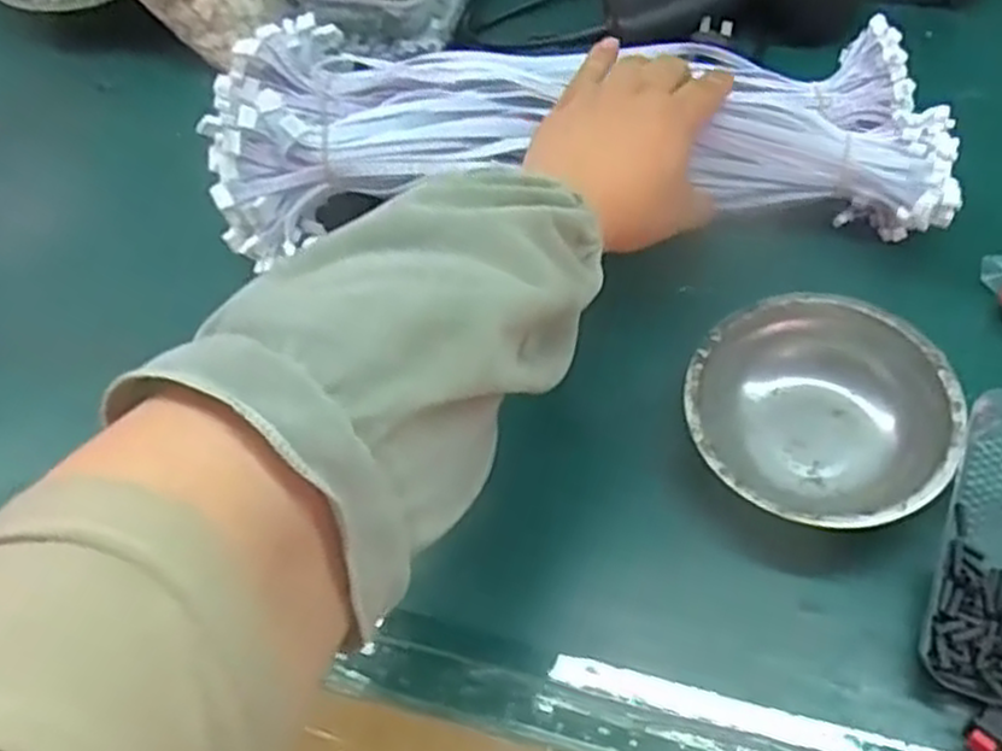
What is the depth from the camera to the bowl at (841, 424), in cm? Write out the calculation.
Edges: (683, 410), (966, 410)
Physical span across the line of sight ≈ 13.8 cm
Span in pixels = 966 - 683 = 283 px
Focal length ≈ 890 px
Distance = focal length · physical span / span in pixels = 890 · 13.8 / 283 = 43.4 cm
